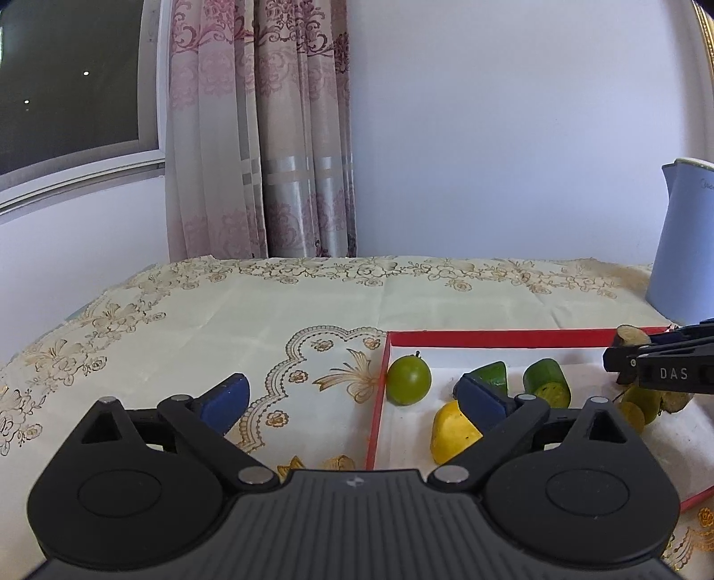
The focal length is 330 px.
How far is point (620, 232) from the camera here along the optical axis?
86.9 cm

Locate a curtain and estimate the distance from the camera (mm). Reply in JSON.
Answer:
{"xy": [259, 134], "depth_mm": 758}

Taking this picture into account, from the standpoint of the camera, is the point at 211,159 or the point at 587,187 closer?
the point at 211,159

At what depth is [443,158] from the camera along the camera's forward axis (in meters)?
1.050

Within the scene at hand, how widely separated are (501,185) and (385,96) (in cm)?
51.8

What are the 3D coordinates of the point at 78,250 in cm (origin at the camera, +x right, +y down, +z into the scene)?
(-68.3, -11.5, 61.2)

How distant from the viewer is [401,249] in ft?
4.088

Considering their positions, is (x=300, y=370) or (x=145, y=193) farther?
(x=145, y=193)

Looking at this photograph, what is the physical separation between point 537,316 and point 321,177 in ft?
2.647

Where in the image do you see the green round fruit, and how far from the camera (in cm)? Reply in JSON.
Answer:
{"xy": [408, 379], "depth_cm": 23.0}

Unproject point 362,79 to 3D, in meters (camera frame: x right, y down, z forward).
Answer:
(0.028, -0.805, 1.052)

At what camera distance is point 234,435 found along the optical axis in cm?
21.6

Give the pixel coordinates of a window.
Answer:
[67,80]

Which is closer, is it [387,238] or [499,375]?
[499,375]

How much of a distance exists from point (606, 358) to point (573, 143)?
993 millimetres

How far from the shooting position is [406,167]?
112.3cm

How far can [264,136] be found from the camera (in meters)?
0.759

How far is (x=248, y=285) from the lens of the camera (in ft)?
1.533

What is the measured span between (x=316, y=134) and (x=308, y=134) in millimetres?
55

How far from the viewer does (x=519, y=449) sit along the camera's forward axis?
0.069 metres
